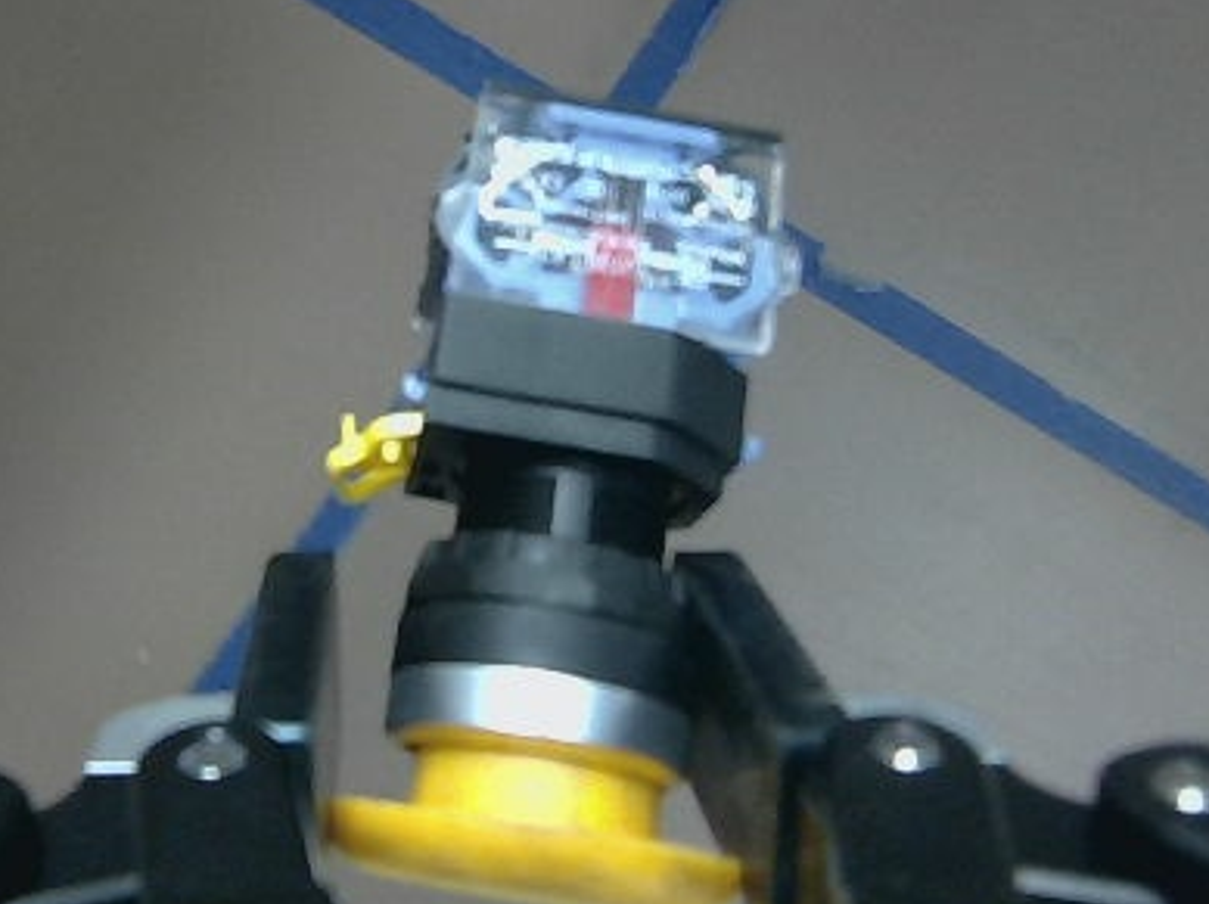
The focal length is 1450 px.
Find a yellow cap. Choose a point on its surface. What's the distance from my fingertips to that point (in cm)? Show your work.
Where the fingertips would meet: at (507, 639), depth: about 15.9 cm
Yellow cap: at (514, 818), depth: about 12.6 cm
Forward = object depth - fingertip depth = 12.6 - 15.9 = -3.3 cm
Right of the fingertips: about -0.2 cm
Down from the fingertips: about 0.8 cm
Total distance = sqrt(forward^2 + right^2 + down^2) = sqrt((-3.3)^2 + (-0.2)^2 + 0.8^2) = 3.4 cm
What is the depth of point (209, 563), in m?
0.299
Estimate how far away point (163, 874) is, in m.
0.094
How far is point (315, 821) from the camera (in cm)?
11.9
